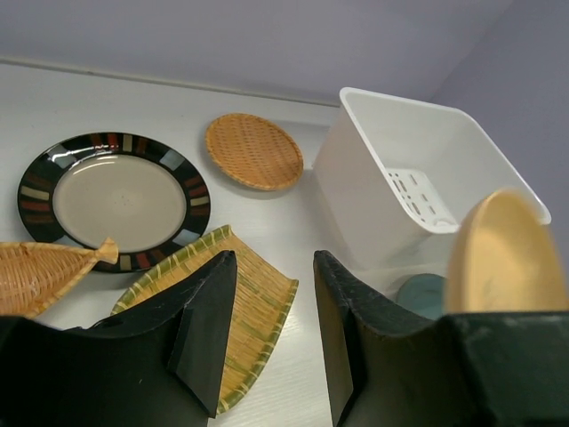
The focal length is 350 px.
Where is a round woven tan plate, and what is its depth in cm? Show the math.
Pixel: (250, 147)
Opposite edges: (208, 128), (301, 175)
Size in pixels = √((301 - 208)² + (175 - 128)²) = 104 px
True size ≈ 17.5 cm
Distance = focal length × true size / size in pixels = 350 × 17.5 / 104 = 58.9 cm
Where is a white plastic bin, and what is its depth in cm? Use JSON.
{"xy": [404, 166], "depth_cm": 74.2}
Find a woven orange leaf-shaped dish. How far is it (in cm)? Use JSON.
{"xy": [38, 271], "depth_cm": 35.3}
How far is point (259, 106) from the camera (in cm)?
70.8
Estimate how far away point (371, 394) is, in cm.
6.2
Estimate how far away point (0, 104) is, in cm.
47.2
